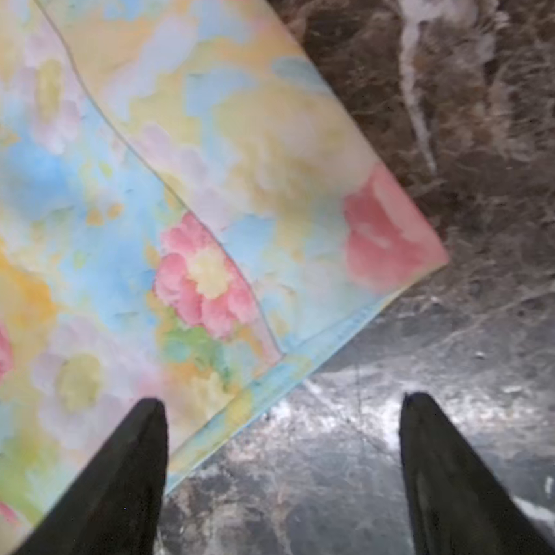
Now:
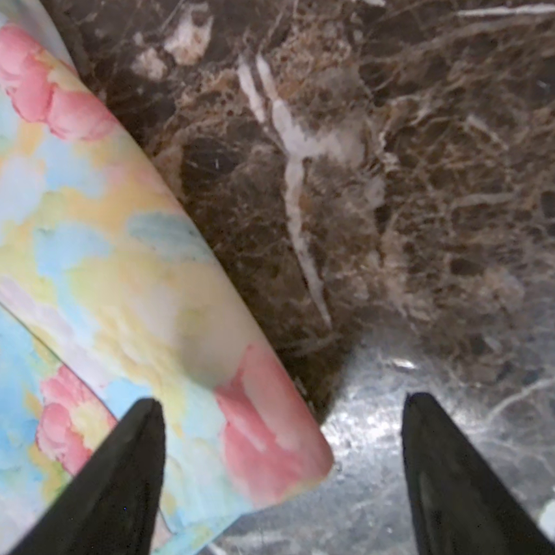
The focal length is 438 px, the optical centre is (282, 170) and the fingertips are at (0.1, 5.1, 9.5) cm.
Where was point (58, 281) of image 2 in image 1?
[205, 118]
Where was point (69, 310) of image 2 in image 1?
[210, 146]
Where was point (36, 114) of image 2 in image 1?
out of view
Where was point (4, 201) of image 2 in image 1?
[155, 57]
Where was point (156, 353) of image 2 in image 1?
[291, 175]
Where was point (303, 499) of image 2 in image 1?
[399, 330]
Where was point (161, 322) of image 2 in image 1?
[301, 142]
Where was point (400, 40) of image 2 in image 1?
out of view
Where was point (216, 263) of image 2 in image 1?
[342, 105]
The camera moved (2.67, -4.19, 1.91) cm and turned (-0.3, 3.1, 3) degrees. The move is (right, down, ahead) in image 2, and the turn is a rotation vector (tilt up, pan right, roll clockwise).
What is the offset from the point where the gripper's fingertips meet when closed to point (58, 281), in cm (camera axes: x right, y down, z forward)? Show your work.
In image 1: (205, 118)
Lens distortion: small
Corrected for the turn = (205, 118) rotated by (0.3, -3.1, -3) degrees = (178, 120)
Parallax in y = 120 - 281 = -161 px
Pixels from centre = 120 - 170 = -50 px
Depth = (focal length · move down - pixels from centre · move ahead) / parallax = (438 · (-4.19) - (-50) · 1.91) / (-161) = (-1835.22 - (-95.5)) / (-161) = -1739.72 / (-161) = 10.8 cm
Right of the camera ≈ -5.5 cm
Down from the camera ≈ 2.5 cm
From the fingertips = (right, down, depth) - fingertips = (-5.5, 2.5, 10.8) - (0.1, 5.1, 9.5) = (-5.6, -2.6, 1.3) cm
Between the fingers? no
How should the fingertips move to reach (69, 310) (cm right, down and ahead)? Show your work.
In image 1: (210, 146)
Lens distortion: small
Corrected for the turn = (210, 146) rotated by (0.3, -3.1, -3) degrees = (184, 148)
Parallax in y = 148 - 310 = -162 px
Pixels from centre = 148 - 170 = -22 px
Depth = (focal length · move down - pixels from centre · move ahead) / parallax = (438 · (-4.19) - (-22) · 1.91) / (-162) = (-1835.22 - (-42.02)) / (-162) = -1793.2 / (-162) = 11.1 cm
Right of the camera ≈ -5.4 cm
Down from the camera ≈ 3.3 cm
From the fingertips = (right, down, depth) - fingertips = (-5.4, 3.3, 11.1) - (0.1, 5.1, 9.5) = (-5.5, -1.8, 1.6) cm
Between the fingers? no
